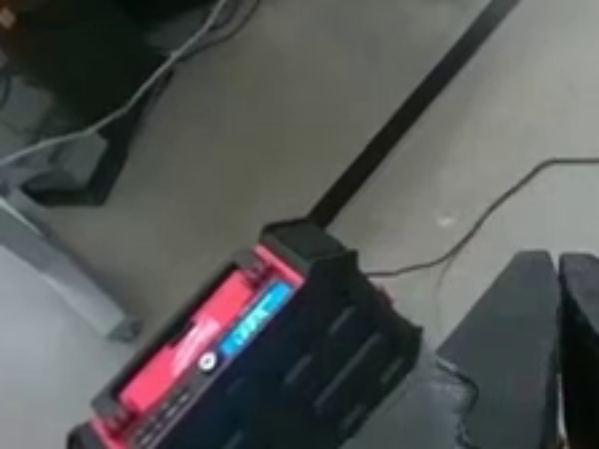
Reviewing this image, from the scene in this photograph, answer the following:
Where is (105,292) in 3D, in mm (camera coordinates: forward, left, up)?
(2107, 421, -147)

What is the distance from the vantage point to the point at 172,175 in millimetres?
2304

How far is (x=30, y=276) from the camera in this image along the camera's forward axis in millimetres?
2333

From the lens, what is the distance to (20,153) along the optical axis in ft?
7.326

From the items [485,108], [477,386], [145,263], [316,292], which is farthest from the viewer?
[145,263]

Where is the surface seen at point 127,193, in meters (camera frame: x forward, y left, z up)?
(2.348, 0.425, 0.085)

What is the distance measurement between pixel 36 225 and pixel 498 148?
1188 mm

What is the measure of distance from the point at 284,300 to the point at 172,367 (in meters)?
0.198

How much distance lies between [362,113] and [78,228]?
31.08 inches

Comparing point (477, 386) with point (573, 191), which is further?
point (573, 191)

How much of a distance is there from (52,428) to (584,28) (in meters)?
1.467

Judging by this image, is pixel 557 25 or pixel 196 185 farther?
pixel 196 185

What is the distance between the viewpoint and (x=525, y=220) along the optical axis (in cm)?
172.6

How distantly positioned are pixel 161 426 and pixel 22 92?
1141mm

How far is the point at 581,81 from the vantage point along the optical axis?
6.027 feet

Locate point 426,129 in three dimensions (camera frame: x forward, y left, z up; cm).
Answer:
(198.3, -29.5, 21.9)

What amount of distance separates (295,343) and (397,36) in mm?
1055

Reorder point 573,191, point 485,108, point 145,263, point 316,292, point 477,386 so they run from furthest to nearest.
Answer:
point 145,263, point 485,108, point 573,191, point 316,292, point 477,386

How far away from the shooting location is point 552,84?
187.4 centimetres

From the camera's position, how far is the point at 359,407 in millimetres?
1584

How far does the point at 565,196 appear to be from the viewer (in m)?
1.704

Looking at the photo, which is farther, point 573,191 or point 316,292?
point 573,191

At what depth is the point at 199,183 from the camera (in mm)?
2243
